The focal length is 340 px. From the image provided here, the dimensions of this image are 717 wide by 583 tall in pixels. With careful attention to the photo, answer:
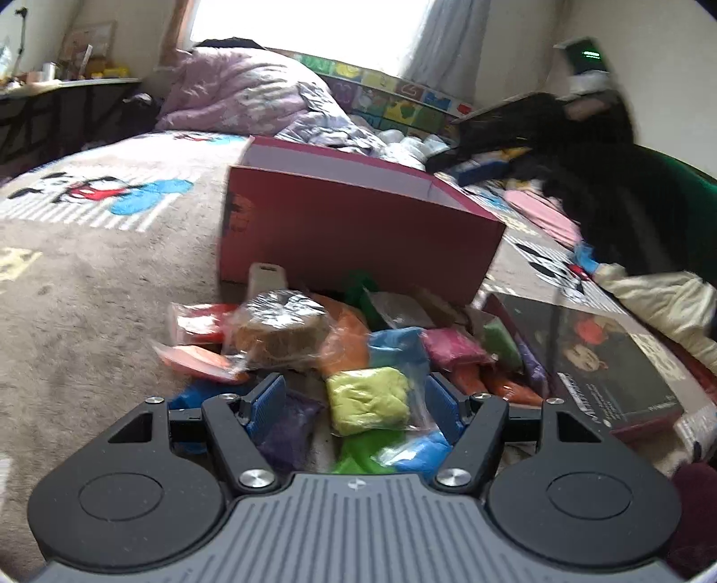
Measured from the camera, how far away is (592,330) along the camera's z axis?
35.2cm

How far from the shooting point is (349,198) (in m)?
0.27

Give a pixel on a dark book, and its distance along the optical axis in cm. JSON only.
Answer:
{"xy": [605, 363], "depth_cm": 29.6}

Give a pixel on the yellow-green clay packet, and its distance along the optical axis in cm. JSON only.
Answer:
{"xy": [368, 399], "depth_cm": 18.8}

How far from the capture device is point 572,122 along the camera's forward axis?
17.3cm

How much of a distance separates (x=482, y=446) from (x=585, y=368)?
290 millimetres

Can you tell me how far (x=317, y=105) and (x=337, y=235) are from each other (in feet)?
3.65

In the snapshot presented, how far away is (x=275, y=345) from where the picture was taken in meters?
0.18

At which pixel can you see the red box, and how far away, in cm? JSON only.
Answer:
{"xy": [358, 228], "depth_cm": 28.3}

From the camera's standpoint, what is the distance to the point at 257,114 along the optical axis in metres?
1.02

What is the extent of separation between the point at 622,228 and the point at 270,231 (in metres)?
0.28

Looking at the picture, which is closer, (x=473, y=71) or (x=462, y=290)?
(x=462, y=290)

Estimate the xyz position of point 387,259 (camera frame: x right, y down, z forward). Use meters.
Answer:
(0.029, -0.036, 0.306)

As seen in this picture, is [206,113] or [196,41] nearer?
[206,113]

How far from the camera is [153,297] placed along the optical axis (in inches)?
9.46

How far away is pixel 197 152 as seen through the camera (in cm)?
70.6

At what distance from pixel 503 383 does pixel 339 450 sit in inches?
5.48

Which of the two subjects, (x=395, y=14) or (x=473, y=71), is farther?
(x=473, y=71)

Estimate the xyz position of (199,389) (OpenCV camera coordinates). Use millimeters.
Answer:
(-83, 48, 161)

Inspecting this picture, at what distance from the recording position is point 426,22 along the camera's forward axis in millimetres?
1272
